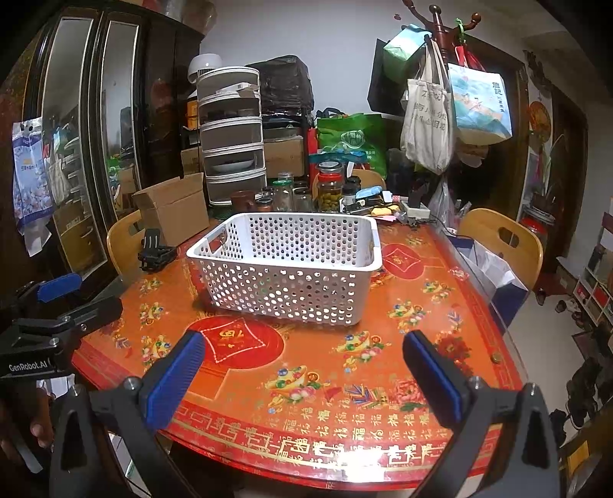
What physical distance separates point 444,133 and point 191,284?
3.308 ft

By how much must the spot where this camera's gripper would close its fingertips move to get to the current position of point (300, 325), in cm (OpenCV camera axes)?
(-0.6, 6.8, 25.4)

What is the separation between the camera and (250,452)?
0.657 feet

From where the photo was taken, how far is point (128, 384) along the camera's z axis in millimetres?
60

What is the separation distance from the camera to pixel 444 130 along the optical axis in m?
0.69

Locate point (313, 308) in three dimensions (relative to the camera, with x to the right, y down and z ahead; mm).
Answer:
(16, 68, 348)

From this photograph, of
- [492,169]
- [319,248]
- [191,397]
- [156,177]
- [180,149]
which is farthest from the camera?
[180,149]

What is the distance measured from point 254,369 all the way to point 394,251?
45.6cm

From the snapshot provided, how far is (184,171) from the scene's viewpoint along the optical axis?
1.22 meters

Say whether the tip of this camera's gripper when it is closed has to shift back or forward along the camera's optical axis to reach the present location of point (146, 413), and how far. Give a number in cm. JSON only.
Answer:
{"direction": "back", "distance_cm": 7.5}

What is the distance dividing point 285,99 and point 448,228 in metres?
1.02

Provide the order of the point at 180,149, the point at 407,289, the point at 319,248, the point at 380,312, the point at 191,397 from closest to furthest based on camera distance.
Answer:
the point at 191,397
the point at 380,312
the point at 407,289
the point at 319,248
the point at 180,149

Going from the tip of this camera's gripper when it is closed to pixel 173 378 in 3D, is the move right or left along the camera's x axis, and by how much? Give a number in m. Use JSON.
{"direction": "left", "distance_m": 0.053}

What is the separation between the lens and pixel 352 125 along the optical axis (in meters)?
1.09

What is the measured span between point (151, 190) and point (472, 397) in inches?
28.73

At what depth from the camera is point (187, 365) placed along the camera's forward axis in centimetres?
8.8

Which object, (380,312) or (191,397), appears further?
(380,312)

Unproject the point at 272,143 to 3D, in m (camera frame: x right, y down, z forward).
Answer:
(-0.161, -0.623, 1.102)

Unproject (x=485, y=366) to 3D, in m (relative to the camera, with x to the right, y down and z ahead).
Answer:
(0.286, 0.162, 0.261)

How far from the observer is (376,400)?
25.5cm

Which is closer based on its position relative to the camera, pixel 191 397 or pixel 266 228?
pixel 191 397

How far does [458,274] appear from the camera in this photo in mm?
481

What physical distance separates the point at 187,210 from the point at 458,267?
0.81 meters

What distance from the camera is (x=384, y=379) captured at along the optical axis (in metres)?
0.28

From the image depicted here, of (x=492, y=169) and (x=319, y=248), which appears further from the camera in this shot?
(x=492, y=169)

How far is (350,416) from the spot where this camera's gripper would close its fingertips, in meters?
0.20

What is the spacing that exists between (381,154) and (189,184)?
3.295 ft
